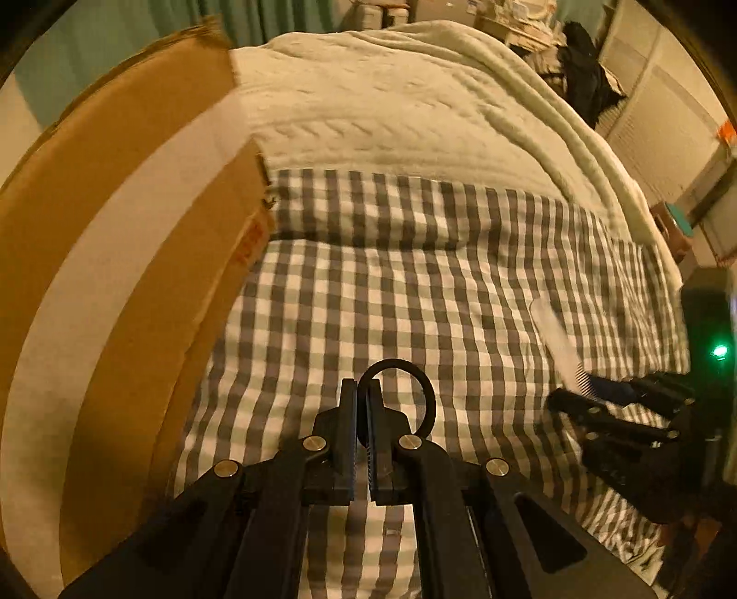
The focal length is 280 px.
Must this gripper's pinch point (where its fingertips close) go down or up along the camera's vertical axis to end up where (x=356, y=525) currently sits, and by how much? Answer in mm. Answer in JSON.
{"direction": "down", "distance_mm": 71}

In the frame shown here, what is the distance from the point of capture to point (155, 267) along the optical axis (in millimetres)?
85

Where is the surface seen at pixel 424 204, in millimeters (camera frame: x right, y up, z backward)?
(47, 81, -198)

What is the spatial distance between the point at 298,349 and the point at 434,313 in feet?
0.30

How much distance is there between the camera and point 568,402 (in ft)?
0.46

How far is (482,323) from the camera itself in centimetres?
18.3

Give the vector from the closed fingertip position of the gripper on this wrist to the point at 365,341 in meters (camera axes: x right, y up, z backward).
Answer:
(0.002, 0.018, -0.041)

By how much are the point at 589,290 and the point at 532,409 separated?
132 mm

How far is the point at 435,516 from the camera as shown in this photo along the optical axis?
5.0 centimetres

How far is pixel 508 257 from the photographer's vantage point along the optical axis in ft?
0.67

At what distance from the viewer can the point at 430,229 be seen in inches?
7.82

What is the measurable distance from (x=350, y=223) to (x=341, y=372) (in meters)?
0.11

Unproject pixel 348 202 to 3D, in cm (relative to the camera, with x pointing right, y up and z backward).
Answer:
(-0.9, 8.1, -19.8)

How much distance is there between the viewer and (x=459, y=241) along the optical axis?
8.00 inches

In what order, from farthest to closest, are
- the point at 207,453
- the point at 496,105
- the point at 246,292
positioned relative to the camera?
the point at 496,105, the point at 246,292, the point at 207,453

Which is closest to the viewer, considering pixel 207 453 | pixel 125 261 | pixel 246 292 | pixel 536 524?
pixel 536 524

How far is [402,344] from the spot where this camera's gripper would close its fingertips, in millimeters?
51

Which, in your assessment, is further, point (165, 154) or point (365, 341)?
point (365, 341)

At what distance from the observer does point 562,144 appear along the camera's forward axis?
0.25 m

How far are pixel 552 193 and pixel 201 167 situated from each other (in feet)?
0.92

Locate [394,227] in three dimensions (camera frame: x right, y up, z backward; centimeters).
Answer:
(2.4, 6.1, -19.8)

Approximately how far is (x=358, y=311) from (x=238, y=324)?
3.06 inches

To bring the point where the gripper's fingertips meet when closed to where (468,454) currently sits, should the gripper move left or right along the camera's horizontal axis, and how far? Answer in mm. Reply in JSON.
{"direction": "right", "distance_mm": 61}

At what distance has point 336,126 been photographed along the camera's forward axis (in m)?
0.21

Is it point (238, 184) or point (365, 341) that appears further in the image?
point (365, 341)

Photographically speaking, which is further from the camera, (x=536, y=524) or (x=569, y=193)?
(x=569, y=193)

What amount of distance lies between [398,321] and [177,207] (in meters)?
0.14
